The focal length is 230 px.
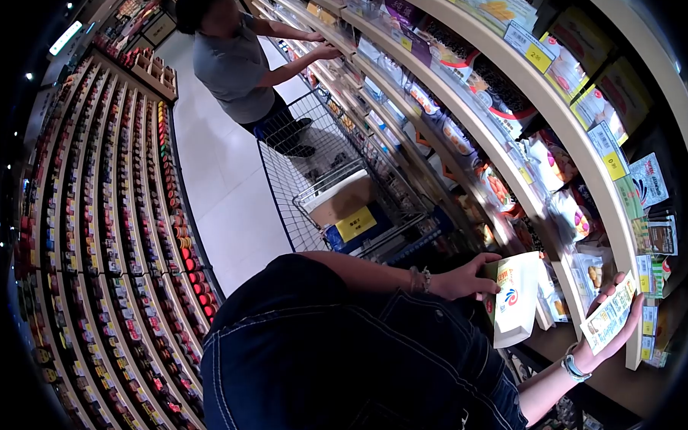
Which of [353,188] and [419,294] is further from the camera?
[353,188]

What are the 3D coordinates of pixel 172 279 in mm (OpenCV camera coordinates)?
(-1255, 465, 1324)

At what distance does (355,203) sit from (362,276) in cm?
60.3

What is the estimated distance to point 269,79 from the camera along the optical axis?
901mm

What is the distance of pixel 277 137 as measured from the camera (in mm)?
1138

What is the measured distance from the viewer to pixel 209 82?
2.246 feet

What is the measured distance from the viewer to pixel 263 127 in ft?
3.338

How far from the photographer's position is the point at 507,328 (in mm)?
306

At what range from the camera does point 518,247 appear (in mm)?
509

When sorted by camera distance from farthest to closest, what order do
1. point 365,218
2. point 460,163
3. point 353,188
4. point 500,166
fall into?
point 365,218 > point 353,188 > point 460,163 > point 500,166

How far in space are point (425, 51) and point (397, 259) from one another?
53.0 cm

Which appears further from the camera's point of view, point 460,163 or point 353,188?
point 353,188

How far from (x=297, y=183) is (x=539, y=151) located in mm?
1212

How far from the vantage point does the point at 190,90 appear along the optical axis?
7.363ft

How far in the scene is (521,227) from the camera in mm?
456

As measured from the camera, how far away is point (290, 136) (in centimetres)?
118.2

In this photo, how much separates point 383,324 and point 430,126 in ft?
1.990

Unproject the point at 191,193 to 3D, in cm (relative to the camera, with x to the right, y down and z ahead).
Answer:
(-147.5, -20.5, 191.3)

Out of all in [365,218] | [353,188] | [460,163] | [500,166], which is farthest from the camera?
[365,218]

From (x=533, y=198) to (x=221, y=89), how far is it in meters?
1.084

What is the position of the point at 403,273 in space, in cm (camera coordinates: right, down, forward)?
(8.6, 8.5, 32.6)

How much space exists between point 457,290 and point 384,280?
105 mm
